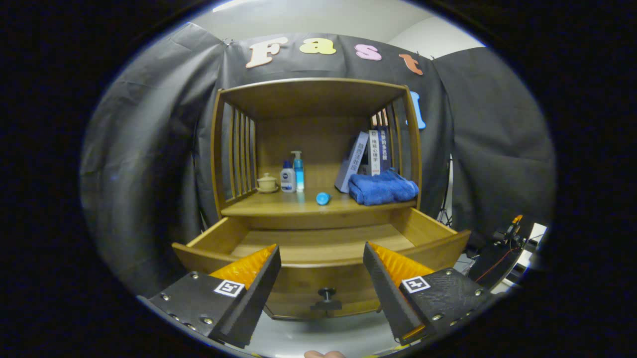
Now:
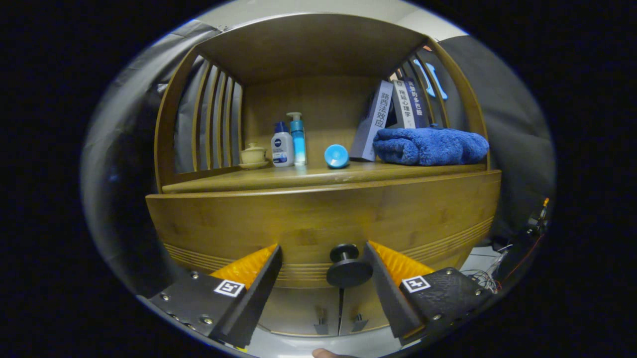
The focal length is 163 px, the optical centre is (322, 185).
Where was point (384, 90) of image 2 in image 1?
[361, 140]
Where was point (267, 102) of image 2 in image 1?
[275, 138]
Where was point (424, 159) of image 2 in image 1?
[366, 203]
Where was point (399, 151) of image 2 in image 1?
[356, 196]
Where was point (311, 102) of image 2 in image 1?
[309, 140]
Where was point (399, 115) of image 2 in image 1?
[369, 159]
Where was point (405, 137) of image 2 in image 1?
[359, 189]
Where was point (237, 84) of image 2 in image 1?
[251, 121]
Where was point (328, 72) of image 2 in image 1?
[323, 114]
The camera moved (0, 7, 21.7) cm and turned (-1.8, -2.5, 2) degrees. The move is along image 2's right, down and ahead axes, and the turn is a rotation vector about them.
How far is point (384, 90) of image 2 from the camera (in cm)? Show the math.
Match in image 1: (361, 140)
Lens distortion: too large to triangulate
Depth by eye ≈ 31.9 cm
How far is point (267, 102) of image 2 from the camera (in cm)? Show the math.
Match in image 1: (275, 138)
Lens distortion: too large to triangulate
Depth by eye ≈ 46.9 cm
